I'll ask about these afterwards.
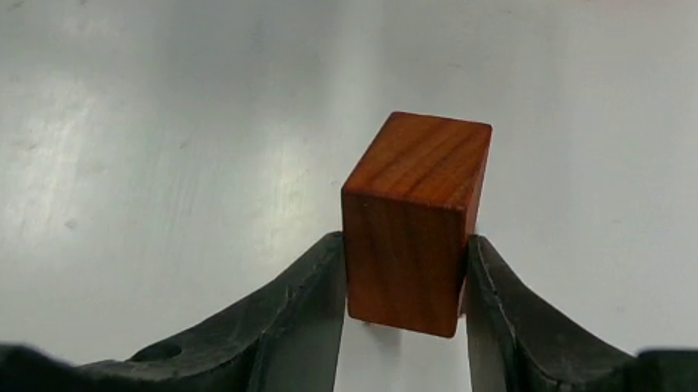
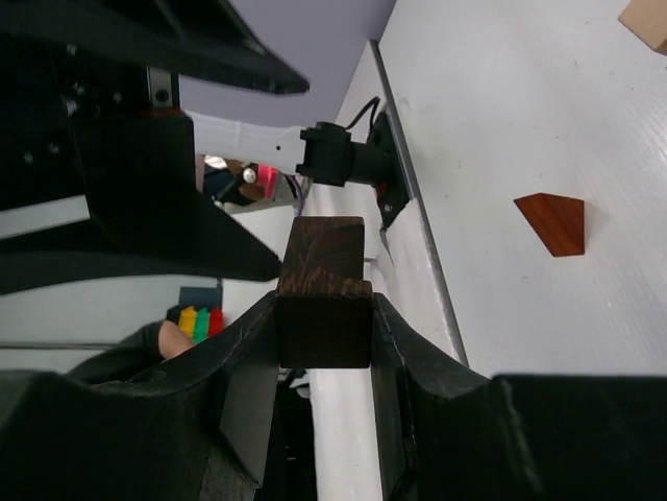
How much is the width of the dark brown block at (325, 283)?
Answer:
Somewhere near 1.1 inches.
